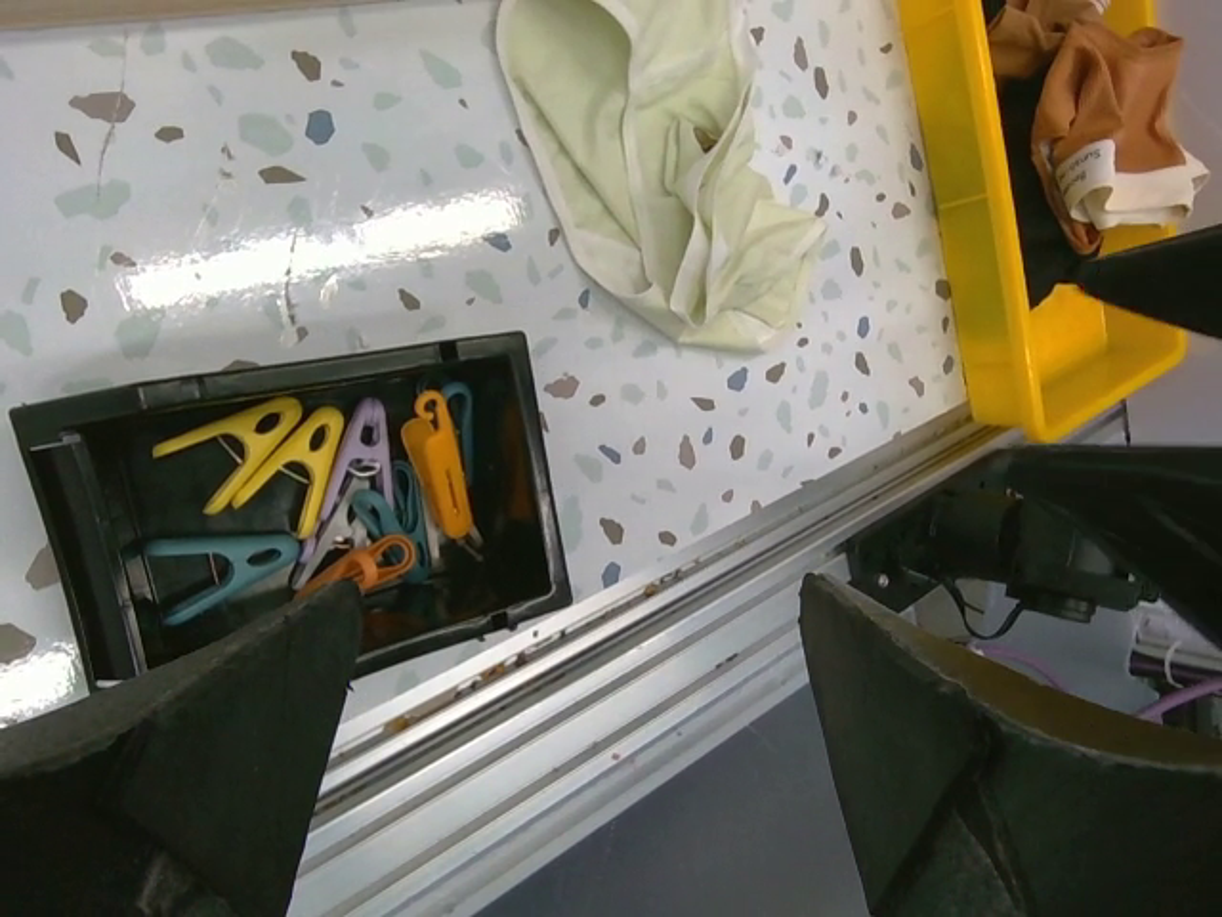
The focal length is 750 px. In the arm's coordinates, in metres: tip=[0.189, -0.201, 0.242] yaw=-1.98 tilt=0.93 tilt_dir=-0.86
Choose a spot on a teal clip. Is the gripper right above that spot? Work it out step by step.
Teal clip: pixel (409, 497)
Spot straight below the gripper: (359, 503)
Gap right in the picture ≈ 0.024 m
Gap up in the picture ≈ 0.002 m
Picture right, in the arm's axes = (cos(yaw), sin(yaw)) = (cos(-1.98), sin(-1.98)) = (-0.398, -0.917)
Picture up, in the arm's axes = (-sin(yaw), cos(yaw)) = (0.917, -0.398)
Move = gap right · picture right + gap up · picture up = 0.024 · (-0.398, -0.917) + 0.002 · (0.917, -0.398) = (-0.008, -0.023) m
Target = tip + move = (0.189, -0.201) + (-0.008, -0.023) = (0.181, -0.224) m
Length of the move = √((-0.008)² + (-0.023)²) = 0.024 m
Lined up (within 0.02 m)? 0.024 ≥ 0.02, so no
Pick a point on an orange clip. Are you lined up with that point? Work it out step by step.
Orange clip: pixel (363, 564)
Spot straight below the gripper: (359, 503)
Gap right in the picture ≈ -0.003 m
Gap up in the picture ≈ -0.022 m
Picture right, in the arm's axes = (cos(yaw), sin(yaw)) = (cos(-1.98), sin(-1.98)) = (-0.398, -0.917)
Picture up, in the arm's axes = (-sin(yaw), cos(yaw)) = (0.917, -0.398)
Move = gap right · picture right + gap up · picture up = -0.003 · (-0.398, -0.917) + (-0.022) · (0.917, -0.398) = (-0.019, 0.012) m
Target = tip + move = (0.189, -0.201) + (-0.019, 0.012) = (0.170, -0.189) m
Length of the move = √((-0.019)² + 0.012²) = 0.022 m
Lined up (within 0.02 m)? 0.022 ≥ 0.02, so no
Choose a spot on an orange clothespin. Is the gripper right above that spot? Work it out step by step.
Orange clothespin: pixel (430, 440)
Spot straight below the gripper: (359, 503)
Gap right in the picture ≈ 0.026 m
Gap up in the picture ≈ 0.029 m
Picture right, in the arm's axes = (cos(yaw), sin(yaw)) = (cos(-1.98), sin(-1.98)) = (-0.398, -0.917)
Picture up, in the arm's axes = (-sin(yaw), cos(yaw)) = (0.917, -0.398)
Move = gap right · picture right + gap up · picture up = 0.026 · (-0.398, -0.917) + 0.029 · (0.917, -0.398) = (0.016, -0.035) m
Target = tip + move = (0.189, -0.201) + (0.016, -0.035) = (0.205, -0.236) m
Length of the move = √(0.016² + (-0.035)²) = 0.038 m
Lined up (within 0.02 m)? 0.038 ≥ 0.02, so no
